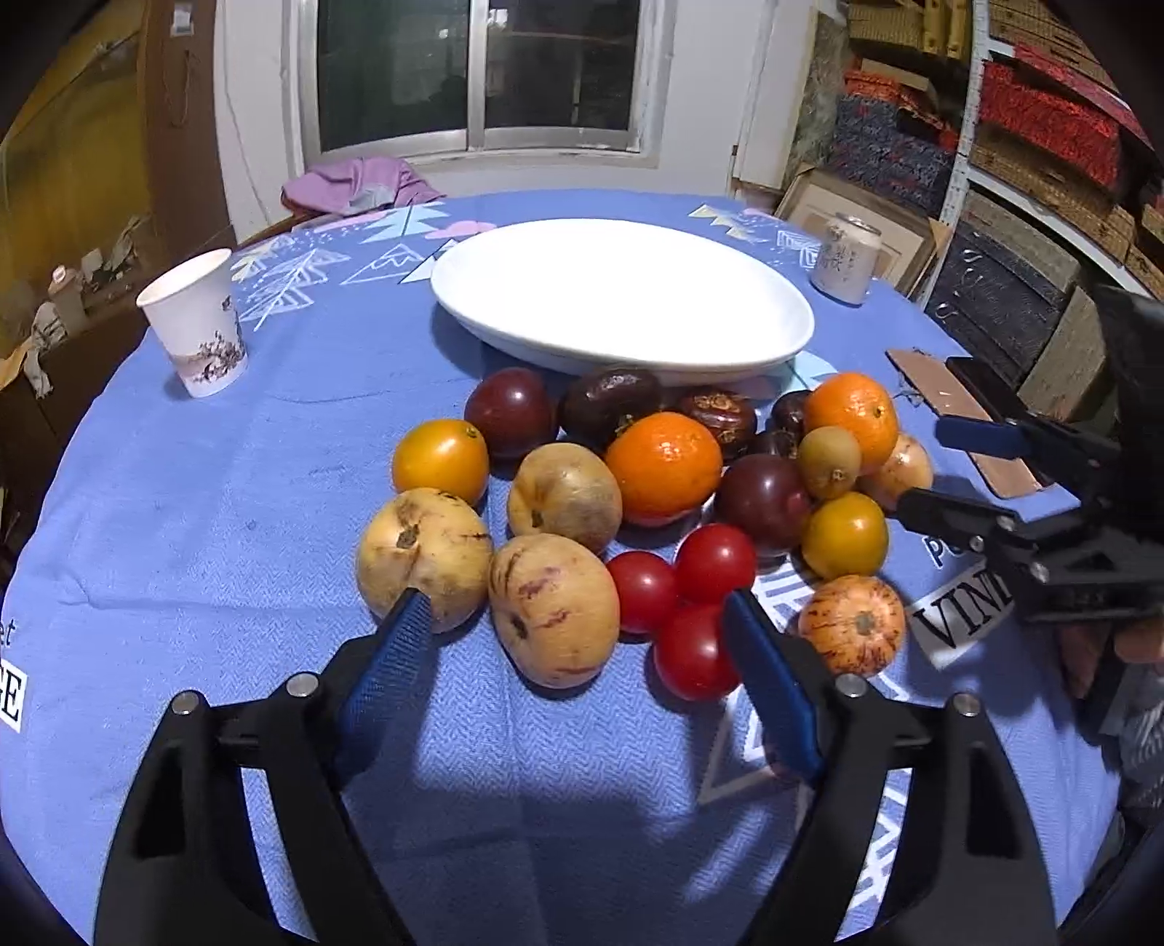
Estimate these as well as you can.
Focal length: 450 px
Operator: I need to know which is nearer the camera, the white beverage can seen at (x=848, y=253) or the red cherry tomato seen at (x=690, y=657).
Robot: The red cherry tomato
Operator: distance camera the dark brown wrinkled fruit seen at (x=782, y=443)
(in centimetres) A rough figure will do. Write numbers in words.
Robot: Nineteen centimetres
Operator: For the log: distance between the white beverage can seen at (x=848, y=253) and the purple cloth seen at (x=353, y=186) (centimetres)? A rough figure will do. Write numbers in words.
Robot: One hundred five centimetres
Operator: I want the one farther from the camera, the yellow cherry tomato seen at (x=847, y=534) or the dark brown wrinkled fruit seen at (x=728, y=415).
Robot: The dark brown wrinkled fruit
